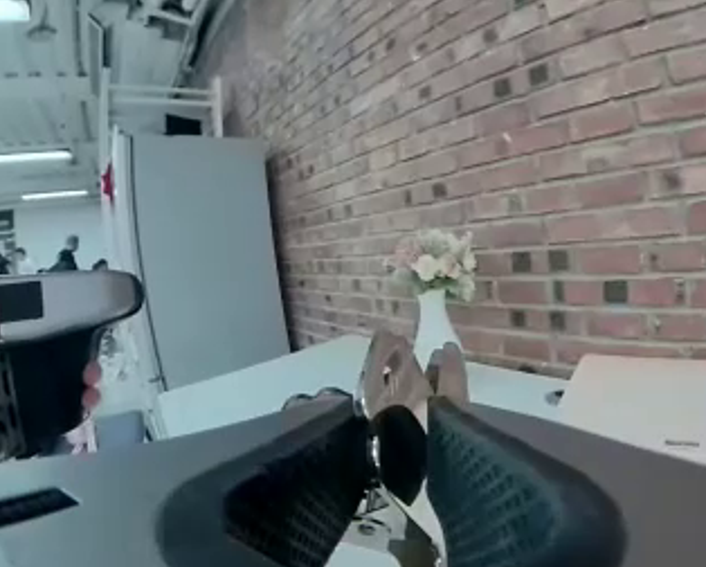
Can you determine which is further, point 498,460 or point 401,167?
point 401,167

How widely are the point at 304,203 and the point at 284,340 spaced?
0.583 meters

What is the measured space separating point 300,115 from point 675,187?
120.1 centimetres

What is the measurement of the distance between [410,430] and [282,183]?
1.412 metres

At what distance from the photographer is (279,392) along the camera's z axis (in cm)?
79.4

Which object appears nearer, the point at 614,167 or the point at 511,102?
the point at 614,167

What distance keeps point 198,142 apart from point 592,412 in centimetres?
138.7

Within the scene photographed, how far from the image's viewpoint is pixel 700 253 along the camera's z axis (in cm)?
37.3

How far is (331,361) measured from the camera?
96.6cm

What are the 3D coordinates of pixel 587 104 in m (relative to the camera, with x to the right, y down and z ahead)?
(0.410, -0.306, 0.457)

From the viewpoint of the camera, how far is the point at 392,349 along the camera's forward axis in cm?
11.7

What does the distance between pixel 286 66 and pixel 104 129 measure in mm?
977

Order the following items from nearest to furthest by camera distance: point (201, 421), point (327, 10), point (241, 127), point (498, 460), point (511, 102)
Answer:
point (498, 460), point (511, 102), point (201, 421), point (327, 10), point (241, 127)

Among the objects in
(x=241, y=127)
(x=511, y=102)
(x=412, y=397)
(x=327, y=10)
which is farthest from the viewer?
(x=241, y=127)

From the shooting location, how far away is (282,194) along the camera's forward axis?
4.658ft

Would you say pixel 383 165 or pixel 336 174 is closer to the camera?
pixel 383 165

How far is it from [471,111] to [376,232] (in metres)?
0.442

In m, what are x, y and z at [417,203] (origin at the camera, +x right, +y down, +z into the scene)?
(0.162, -0.201, 0.832)

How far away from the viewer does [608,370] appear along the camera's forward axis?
0.461m

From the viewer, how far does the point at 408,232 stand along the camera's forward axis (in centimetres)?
87.7

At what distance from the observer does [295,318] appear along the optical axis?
151.9cm

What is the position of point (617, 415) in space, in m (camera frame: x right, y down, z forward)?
(0.332, 0.183, 0.357)

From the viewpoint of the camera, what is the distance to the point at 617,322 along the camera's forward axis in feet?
1.664
